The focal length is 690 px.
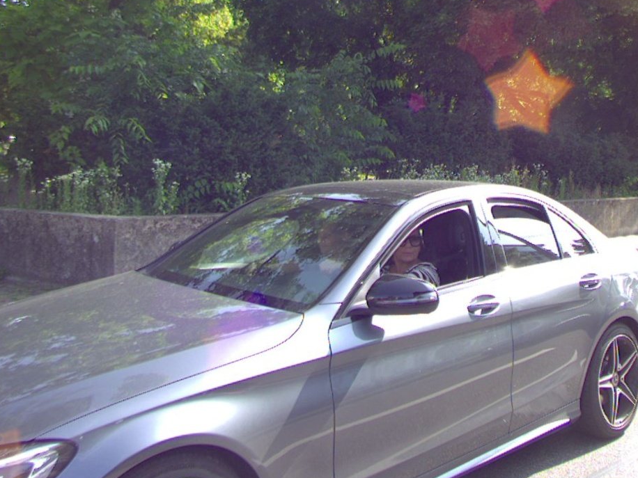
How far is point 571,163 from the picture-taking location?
15.2 meters

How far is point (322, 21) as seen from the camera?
1761cm

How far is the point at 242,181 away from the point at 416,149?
14.6 ft

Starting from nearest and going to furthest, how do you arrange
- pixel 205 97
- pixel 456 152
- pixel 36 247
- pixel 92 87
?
pixel 36 247
pixel 92 87
pixel 205 97
pixel 456 152

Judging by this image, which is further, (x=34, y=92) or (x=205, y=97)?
(x=34, y=92)

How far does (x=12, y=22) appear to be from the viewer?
11.6m

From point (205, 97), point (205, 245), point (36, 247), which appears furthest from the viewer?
point (205, 97)

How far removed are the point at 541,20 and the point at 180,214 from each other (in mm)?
8888

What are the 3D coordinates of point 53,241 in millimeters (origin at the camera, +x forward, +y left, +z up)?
(7523, 2851, -8)

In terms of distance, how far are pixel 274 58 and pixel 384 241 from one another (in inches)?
694

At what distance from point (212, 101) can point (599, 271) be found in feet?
19.6

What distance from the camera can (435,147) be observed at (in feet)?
41.8

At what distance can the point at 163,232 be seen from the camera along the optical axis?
7.59 metres

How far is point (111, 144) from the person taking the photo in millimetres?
8597

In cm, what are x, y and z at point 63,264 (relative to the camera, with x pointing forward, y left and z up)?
(754, 274, -24)

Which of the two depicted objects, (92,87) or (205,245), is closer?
(205,245)

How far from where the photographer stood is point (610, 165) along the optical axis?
1593cm

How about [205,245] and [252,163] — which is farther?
[252,163]

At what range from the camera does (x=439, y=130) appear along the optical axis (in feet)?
41.9

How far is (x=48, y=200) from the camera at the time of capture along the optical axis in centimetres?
800

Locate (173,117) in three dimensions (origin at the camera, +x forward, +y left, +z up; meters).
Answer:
(8.92, 1.89, 1.53)

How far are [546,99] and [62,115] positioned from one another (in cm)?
2182

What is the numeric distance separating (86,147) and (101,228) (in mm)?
1887
